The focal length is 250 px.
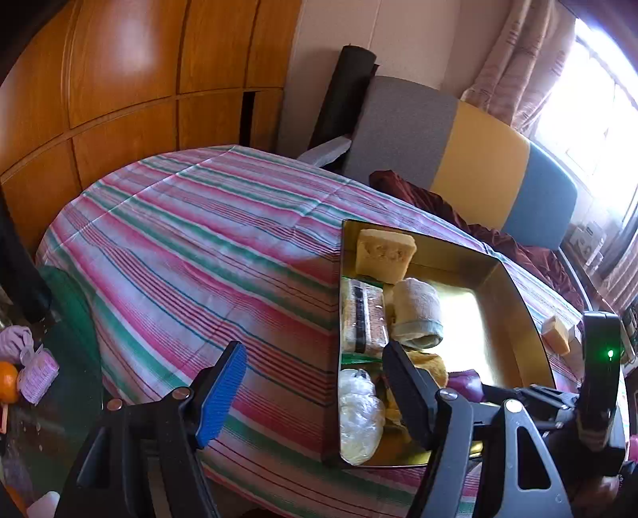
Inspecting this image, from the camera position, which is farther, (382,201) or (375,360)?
(382,201)

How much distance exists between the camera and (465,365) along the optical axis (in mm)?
231

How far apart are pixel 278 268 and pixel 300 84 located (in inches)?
50.30

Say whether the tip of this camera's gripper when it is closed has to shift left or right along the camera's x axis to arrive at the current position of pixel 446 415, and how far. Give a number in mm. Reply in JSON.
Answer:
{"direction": "right", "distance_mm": 44}

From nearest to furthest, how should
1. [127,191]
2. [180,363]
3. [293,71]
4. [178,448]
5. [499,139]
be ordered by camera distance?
[178,448], [180,363], [127,191], [499,139], [293,71]

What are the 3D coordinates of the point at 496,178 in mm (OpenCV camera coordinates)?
(748, -407, 733)

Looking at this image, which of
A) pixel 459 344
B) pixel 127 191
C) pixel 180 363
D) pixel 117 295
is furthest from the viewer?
pixel 127 191

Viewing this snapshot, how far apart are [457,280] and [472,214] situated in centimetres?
72.8

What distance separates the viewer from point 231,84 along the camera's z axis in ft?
2.327

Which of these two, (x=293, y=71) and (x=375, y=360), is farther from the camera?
(x=293, y=71)

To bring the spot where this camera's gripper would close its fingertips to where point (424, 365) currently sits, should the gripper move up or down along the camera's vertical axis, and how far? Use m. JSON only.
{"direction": "down", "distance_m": 0.031}

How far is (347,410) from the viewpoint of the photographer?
15.0cm

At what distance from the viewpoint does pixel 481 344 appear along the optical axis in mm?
255

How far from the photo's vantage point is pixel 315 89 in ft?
3.368

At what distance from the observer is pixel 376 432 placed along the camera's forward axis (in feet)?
0.467

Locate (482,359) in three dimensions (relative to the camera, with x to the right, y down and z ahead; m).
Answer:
(0.209, 0.101, 0.239)

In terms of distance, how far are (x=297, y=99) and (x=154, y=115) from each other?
86.9cm

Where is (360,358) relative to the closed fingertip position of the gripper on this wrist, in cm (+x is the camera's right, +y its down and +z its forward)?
(4.1, 3.5, 7.2)

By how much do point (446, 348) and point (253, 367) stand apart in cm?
21.1

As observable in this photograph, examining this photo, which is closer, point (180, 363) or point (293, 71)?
point (180, 363)

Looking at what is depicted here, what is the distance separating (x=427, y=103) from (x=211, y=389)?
1105mm

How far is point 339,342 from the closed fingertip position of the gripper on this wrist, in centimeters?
5.3

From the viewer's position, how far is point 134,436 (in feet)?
0.178

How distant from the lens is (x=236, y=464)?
0.456ft

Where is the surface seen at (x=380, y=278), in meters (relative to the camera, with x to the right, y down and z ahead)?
(0.083, 0.001, 0.298)

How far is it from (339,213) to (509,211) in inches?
34.70

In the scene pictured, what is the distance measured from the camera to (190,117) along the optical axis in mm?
640
